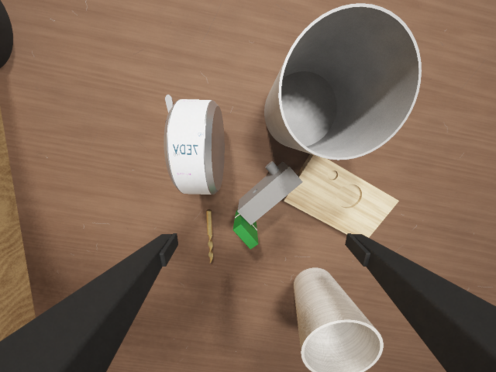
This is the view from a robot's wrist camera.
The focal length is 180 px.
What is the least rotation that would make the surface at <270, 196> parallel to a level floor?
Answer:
0°
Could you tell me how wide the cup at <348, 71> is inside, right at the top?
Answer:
3 inches
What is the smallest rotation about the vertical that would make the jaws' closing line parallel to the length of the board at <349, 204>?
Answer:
28°
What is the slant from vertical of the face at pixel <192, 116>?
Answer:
52°
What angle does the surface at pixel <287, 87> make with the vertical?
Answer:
90°
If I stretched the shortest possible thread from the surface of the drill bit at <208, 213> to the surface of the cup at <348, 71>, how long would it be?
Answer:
5 inches
